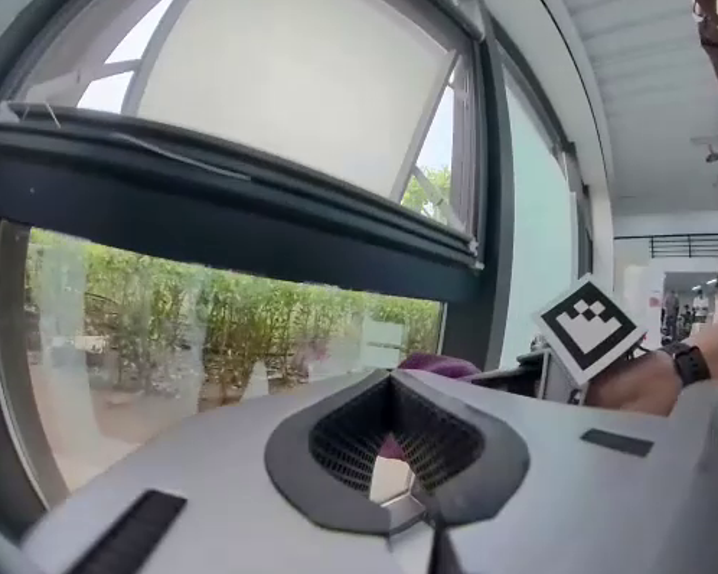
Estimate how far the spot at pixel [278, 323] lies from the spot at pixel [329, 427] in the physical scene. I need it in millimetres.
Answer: 304
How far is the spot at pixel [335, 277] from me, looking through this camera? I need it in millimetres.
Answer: 274
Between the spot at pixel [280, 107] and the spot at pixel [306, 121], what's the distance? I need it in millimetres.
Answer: 73
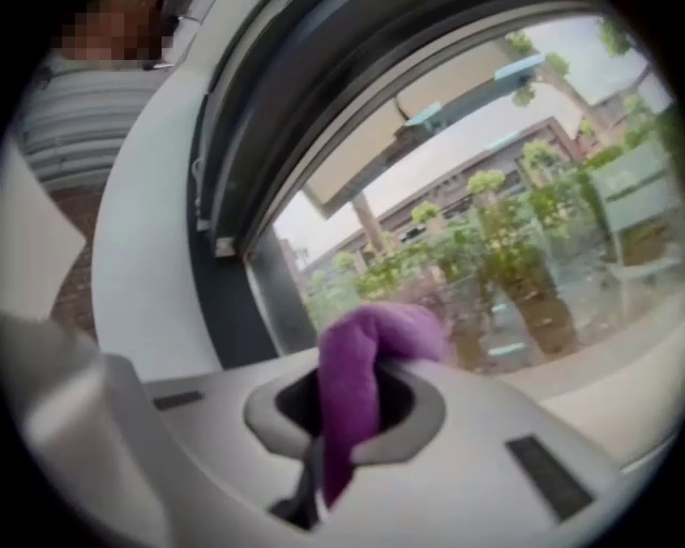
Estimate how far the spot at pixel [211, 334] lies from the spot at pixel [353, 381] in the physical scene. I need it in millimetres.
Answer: 324
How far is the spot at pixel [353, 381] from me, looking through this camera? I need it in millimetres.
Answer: 71
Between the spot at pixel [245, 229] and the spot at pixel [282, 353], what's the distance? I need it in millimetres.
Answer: 268
